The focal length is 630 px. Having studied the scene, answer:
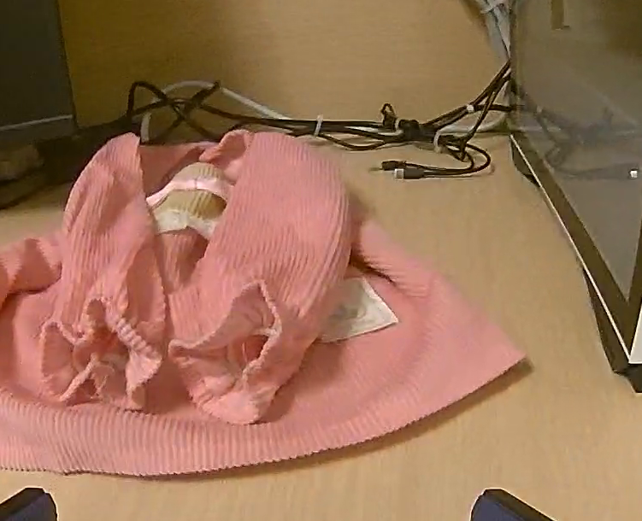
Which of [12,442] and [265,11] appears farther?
[265,11]

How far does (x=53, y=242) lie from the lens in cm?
44.9

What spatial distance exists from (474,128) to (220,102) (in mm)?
265

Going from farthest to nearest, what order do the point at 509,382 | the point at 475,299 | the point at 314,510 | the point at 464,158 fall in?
the point at 464,158 > the point at 475,299 > the point at 509,382 > the point at 314,510

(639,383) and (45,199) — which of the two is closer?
(639,383)

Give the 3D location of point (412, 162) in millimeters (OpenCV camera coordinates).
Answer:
(87, -94, 601)

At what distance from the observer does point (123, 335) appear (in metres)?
0.308

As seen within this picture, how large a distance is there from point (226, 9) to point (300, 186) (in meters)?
0.321

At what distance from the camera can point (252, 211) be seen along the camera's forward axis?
419 mm

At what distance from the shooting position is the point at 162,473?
0.267m

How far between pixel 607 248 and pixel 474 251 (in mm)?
120

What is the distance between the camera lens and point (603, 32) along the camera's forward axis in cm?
31.3

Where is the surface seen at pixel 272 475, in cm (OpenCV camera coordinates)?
(-2.1, 9.3, 26.8)

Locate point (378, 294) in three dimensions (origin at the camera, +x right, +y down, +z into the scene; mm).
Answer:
(33, 19, 366)

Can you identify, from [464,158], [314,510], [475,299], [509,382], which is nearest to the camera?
[314,510]

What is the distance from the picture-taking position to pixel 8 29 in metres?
0.470

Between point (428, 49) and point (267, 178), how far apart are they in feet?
0.954

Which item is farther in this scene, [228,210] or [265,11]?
[265,11]

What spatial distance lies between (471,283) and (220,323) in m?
0.169

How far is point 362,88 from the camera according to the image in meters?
0.666

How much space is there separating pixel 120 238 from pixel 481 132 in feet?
1.298

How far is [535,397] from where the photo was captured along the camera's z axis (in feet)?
0.985

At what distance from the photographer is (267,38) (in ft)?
2.147
